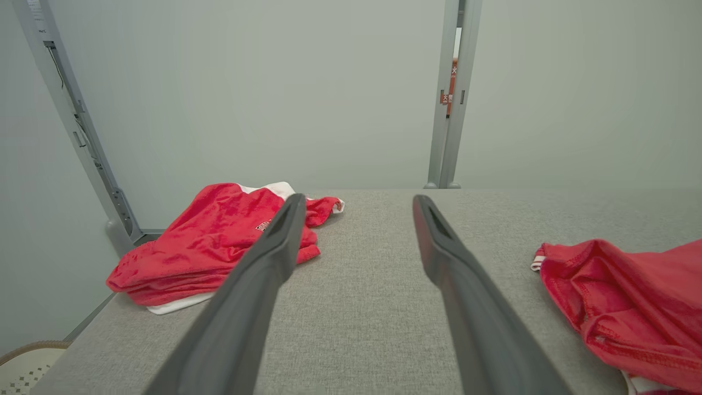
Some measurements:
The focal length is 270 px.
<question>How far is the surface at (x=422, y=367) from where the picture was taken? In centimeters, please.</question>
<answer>20.6</answer>
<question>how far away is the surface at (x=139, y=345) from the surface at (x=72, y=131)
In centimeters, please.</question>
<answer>57.3</answer>
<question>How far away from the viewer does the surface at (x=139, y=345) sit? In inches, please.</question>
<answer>9.1</answer>
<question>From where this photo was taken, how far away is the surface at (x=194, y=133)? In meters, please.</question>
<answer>0.742</answer>
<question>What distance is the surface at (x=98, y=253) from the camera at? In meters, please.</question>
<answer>0.604</answer>
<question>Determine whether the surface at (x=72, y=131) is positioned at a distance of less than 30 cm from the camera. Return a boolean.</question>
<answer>false</answer>
